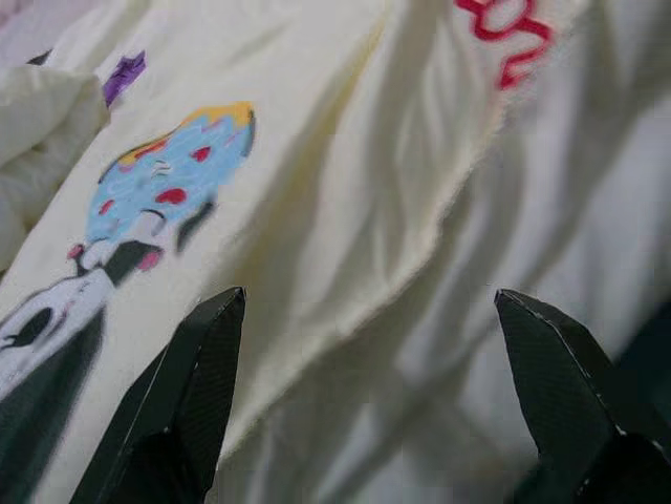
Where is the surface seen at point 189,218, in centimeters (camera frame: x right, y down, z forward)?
(-5.5, -1.1, 15.9)

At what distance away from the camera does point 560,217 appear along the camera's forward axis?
16.0 cm

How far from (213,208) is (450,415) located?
11.4 cm

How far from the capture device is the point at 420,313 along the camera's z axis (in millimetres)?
148

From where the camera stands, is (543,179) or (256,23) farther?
(256,23)

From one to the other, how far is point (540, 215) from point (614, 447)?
10.9cm

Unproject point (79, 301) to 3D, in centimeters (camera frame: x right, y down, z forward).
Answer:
(-11.6, 2.4, 19.1)

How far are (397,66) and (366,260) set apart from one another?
0.259 feet

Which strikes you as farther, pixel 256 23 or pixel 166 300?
pixel 256 23

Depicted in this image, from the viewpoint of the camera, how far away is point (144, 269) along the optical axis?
0.502 ft

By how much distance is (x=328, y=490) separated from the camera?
143mm

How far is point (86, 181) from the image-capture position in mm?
294

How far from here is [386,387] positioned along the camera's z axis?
148 mm

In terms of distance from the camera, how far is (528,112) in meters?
0.162

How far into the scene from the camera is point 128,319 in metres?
0.131

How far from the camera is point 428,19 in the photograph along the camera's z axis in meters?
0.170

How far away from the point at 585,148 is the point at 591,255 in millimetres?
41

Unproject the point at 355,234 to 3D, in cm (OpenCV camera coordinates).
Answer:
(0.7, -0.4, 14.4)

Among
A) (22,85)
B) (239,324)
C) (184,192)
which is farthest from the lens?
(22,85)

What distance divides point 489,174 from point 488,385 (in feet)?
0.254

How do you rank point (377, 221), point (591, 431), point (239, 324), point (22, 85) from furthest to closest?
point (22, 85) > point (377, 221) > point (239, 324) > point (591, 431)

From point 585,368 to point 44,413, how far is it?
13.7cm

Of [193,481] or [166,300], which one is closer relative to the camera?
[193,481]
